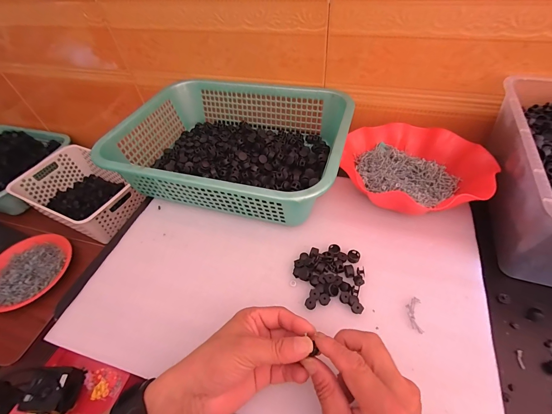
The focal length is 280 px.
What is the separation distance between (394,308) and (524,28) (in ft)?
1.422

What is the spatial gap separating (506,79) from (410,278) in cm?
35.2

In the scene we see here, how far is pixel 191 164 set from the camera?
0.538 m

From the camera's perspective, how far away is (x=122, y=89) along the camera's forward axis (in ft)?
3.288

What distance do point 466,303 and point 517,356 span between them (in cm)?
6.9

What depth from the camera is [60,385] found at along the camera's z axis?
553 millimetres

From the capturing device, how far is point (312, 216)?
1.445ft

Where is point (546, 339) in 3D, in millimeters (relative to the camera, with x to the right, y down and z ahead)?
(314, 154, 323)

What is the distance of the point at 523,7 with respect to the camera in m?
0.380

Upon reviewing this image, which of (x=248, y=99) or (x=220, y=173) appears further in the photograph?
(x=248, y=99)

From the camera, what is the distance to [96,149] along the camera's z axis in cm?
45.4

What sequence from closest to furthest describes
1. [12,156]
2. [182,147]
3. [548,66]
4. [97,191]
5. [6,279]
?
[548,66], [182,147], [6,279], [97,191], [12,156]

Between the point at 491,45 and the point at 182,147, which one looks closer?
the point at 491,45

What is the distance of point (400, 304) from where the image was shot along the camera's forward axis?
34.7cm

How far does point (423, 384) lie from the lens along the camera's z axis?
0.963 ft

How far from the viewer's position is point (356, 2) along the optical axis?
43.1 centimetres

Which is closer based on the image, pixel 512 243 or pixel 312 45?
pixel 512 243

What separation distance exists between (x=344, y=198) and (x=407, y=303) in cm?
17.5

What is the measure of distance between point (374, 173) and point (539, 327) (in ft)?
0.925

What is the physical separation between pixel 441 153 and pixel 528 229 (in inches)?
8.15

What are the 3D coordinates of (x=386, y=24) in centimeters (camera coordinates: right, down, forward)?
(17.4, -28.8, 44.0)

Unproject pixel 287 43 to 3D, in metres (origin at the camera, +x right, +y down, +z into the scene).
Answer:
(0.021, -0.296, 0.505)

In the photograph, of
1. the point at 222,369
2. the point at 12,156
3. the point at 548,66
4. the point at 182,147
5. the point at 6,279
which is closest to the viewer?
the point at 222,369
